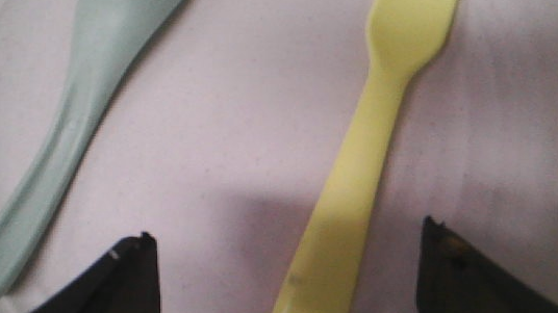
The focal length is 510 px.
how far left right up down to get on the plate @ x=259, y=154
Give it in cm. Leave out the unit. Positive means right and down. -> -0.9, -0.3
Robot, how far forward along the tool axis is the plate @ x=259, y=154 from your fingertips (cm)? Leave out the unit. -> 6.0
